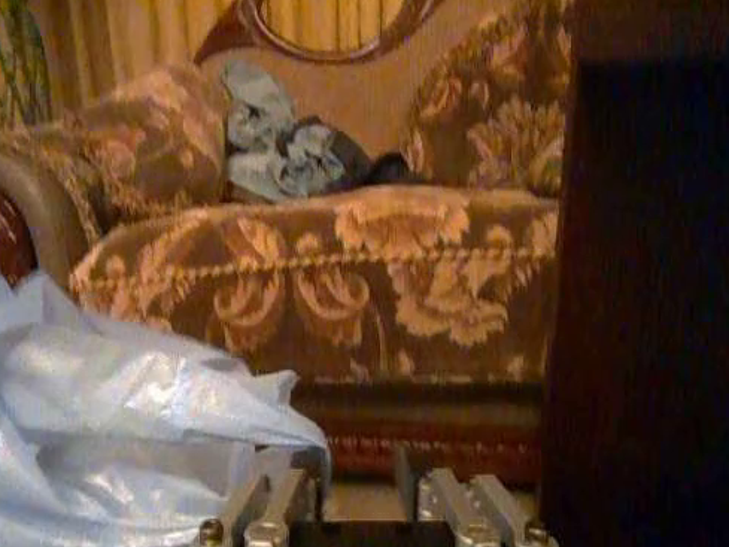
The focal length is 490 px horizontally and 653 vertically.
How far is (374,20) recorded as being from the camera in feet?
7.364

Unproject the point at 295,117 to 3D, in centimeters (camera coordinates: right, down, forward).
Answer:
(-23.6, -39.7, 165.9)

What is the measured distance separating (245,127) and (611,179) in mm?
1249

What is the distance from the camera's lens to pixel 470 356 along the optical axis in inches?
33.02

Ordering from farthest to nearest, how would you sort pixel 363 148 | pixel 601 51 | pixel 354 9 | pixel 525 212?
pixel 354 9, pixel 363 148, pixel 525 212, pixel 601 51

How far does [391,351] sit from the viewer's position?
2.793ft

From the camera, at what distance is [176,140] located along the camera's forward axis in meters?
1.088

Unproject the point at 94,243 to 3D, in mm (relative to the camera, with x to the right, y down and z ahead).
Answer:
(-588, -49, 1018)

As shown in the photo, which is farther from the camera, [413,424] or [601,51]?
[413,424]

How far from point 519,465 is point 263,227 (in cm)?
61.2

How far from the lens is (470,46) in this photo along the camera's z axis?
1440mm

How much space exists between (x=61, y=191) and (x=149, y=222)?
0.612 ft

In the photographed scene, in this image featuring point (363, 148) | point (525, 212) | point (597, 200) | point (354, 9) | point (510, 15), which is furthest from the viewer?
point (354, 9)

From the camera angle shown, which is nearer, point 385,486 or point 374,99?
point 385,486

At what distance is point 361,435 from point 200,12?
198.0cm

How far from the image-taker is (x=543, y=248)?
0.833m

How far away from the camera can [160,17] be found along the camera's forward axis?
7.766 ft

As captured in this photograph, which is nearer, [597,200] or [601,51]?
[601,51]

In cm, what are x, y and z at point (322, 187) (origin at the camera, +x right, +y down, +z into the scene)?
(-12.5, -18.8, 142.8)

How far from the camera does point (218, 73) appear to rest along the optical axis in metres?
1.712

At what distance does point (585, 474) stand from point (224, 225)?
26.98 inches

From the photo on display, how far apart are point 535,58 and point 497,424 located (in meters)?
0.829

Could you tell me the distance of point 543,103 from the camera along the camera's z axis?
1.390m
